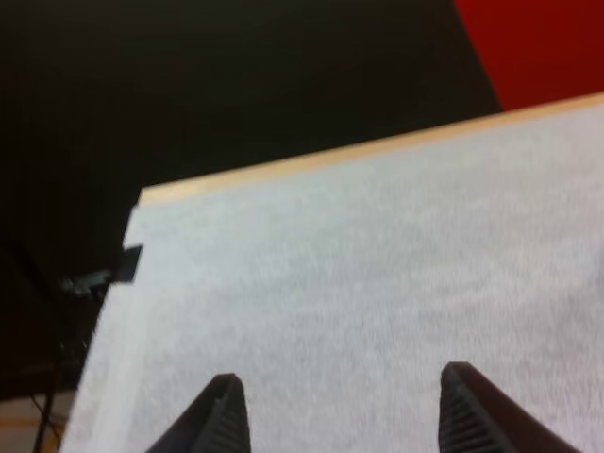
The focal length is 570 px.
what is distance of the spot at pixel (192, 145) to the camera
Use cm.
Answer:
111.9 cm
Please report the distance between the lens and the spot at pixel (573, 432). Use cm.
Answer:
39.7 cm
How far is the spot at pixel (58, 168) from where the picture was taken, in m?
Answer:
1.125 m
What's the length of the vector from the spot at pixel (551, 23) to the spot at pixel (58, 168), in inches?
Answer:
37.8 in
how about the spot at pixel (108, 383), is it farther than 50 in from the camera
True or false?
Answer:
false
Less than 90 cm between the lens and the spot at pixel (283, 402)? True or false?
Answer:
true
